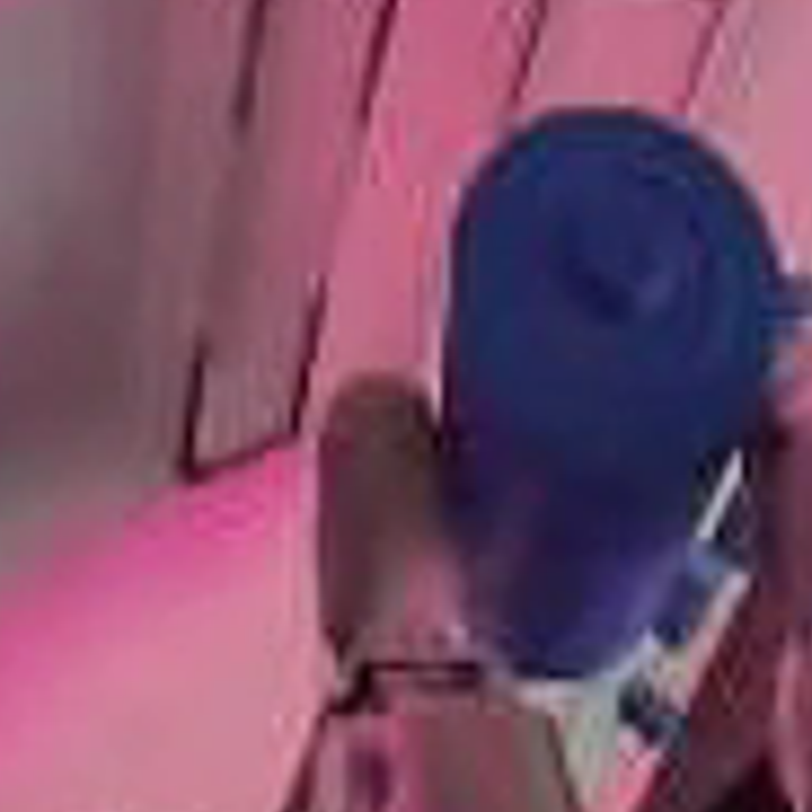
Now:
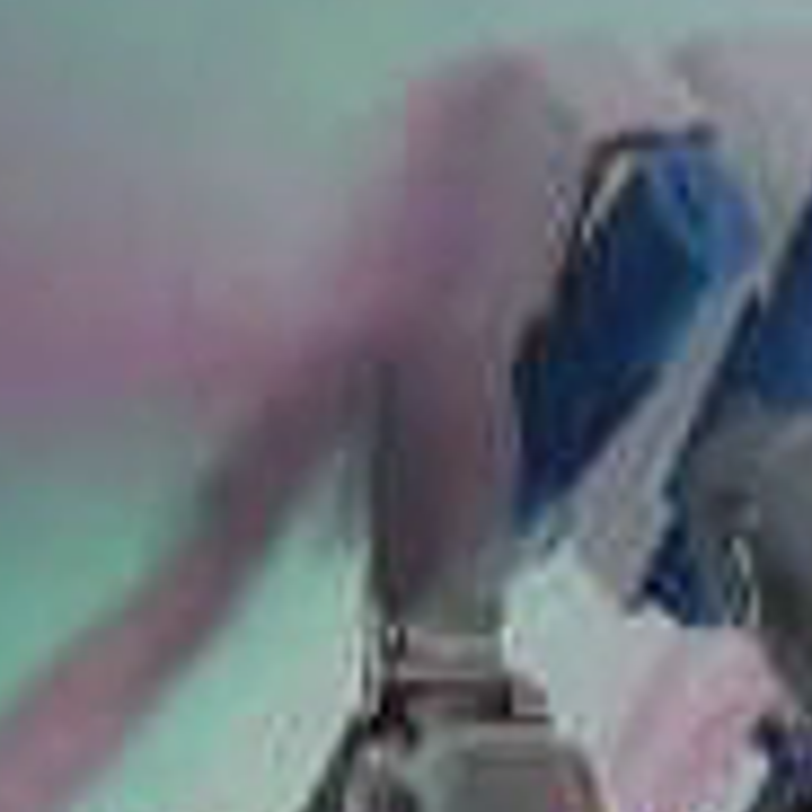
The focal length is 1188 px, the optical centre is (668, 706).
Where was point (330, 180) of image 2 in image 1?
[37, 20]
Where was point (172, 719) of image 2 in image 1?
out of view
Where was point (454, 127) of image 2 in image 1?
out of view
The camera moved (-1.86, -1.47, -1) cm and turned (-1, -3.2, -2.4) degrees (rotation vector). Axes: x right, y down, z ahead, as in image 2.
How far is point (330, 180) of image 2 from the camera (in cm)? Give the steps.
In image 1: (37, 20)
Lens distortion: too large to triangulate
Estimated depth ≈ 10.6 cm
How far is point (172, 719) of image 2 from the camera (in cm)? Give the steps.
In image 1: out of view, so can't triangulate
Estimated depth ≈ 13.7 cm
